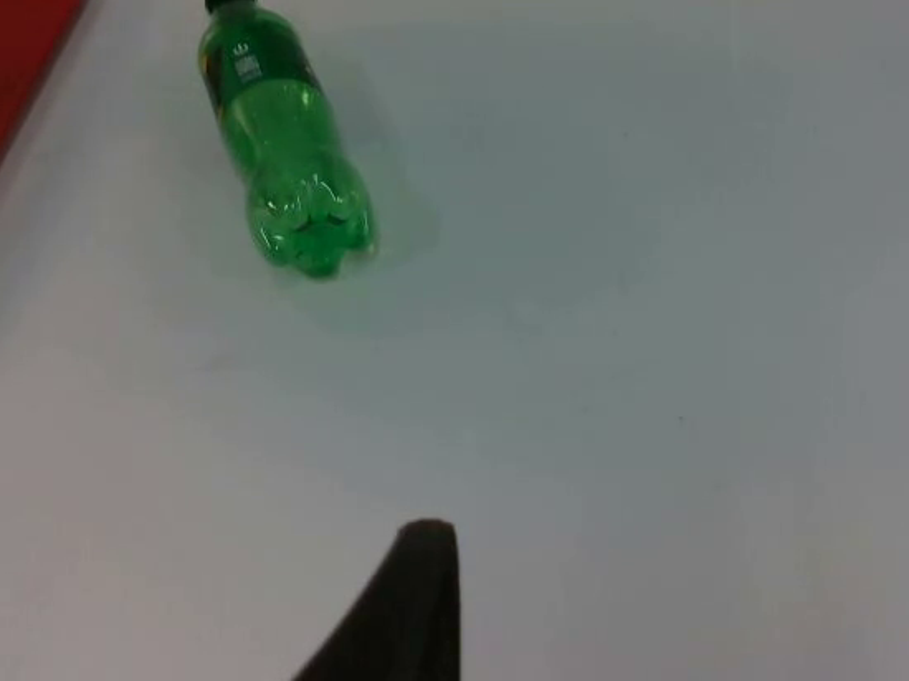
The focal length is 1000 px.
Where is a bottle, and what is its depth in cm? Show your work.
Location: (309, 217)
Edges: (224, 140), (328, 105)
Size in pixels = sqrt((328 - 224)^2 + (140 - 105)^2) = 110 px
True size: about 5.8 cm
Depth = focal length * true size / size in pixels = 1000 * 5.8 / 110 = 52.7 cm
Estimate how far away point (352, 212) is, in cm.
50.9
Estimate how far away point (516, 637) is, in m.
0.403
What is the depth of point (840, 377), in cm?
47.7
